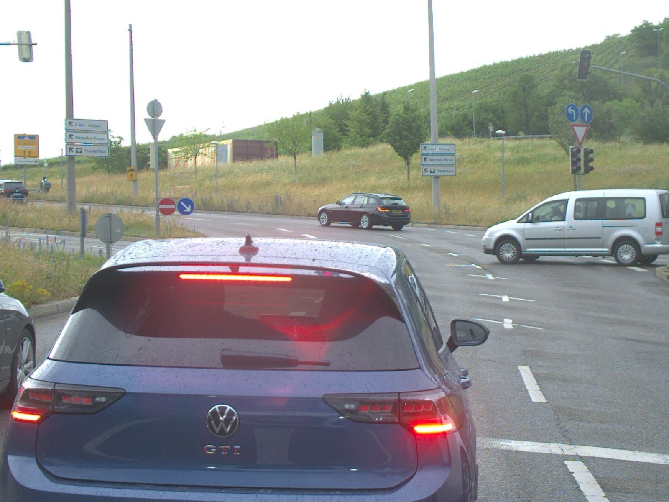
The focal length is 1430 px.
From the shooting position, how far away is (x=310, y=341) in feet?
15.7

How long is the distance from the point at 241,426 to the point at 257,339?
37 centimetres

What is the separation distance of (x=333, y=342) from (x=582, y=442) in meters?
5.90

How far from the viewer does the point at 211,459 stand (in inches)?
184

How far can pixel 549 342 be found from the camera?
18.2 m

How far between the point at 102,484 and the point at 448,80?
6398cm

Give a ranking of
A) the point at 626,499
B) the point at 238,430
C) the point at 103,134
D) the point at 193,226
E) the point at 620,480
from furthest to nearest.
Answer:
the point at 103,134
the point at 193,226
the point at 620,480
the point at 626,499
the point at 238,430

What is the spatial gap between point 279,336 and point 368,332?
0.99ft

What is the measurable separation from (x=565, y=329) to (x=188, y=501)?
15.8 m

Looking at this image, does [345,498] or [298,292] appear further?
[298,292]

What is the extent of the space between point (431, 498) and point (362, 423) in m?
0.33

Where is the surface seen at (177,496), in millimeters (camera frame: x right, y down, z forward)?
(-512, 797, 4685)

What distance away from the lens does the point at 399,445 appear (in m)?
4.71

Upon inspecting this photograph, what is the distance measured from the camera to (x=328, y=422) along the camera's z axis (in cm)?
468

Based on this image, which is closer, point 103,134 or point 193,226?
point 193,226

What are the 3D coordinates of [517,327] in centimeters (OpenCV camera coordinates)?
(253, 105, 1984)

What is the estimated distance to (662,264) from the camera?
3465 centimetres

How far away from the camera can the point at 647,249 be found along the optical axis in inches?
1332

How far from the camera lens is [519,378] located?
14.4 meters

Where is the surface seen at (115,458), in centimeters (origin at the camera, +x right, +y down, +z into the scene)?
(-72, 68, 470)

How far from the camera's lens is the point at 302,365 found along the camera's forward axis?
477 cm

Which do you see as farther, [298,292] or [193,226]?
[193,226]

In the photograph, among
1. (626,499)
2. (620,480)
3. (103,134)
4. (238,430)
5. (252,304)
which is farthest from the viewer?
(103,134)
